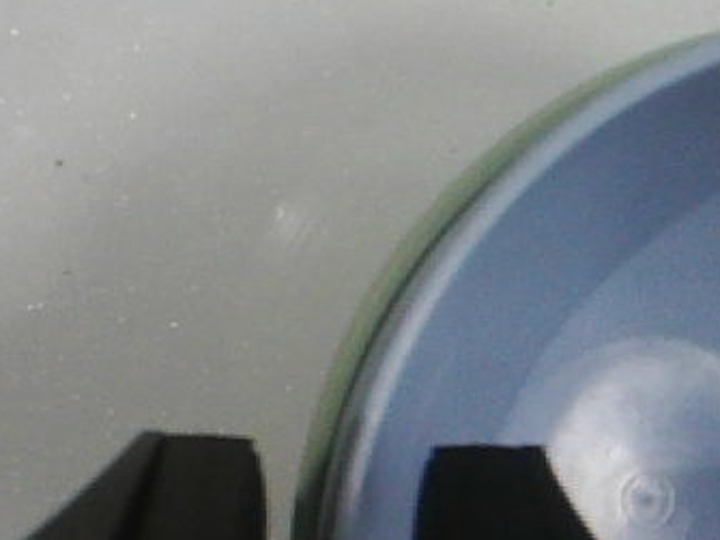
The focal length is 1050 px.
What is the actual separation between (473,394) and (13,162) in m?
0.083

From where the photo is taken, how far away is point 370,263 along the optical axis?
0.180 m

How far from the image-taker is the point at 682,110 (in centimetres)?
13.6

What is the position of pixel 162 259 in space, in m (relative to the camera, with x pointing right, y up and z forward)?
(-0.033, 0.002, 0.176)

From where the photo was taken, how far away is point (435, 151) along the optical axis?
181mm

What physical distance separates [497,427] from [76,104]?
85mm

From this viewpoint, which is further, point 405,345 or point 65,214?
point 65,214

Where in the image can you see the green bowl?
(394, 267)

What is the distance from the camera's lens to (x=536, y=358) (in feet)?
0.531

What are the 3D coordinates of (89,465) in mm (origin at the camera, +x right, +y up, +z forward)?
(-46, -33, 177)

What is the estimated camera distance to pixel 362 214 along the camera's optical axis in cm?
18.0

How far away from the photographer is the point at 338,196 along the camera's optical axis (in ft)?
0.586

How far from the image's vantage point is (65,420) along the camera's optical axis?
17.6 centimetres

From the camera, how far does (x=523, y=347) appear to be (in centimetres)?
15.8

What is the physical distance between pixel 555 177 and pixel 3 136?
0.090 metres

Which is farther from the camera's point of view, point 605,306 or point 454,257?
point 605,306

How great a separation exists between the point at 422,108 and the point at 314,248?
0.030m

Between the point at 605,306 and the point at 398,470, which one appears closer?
the point at 398,470
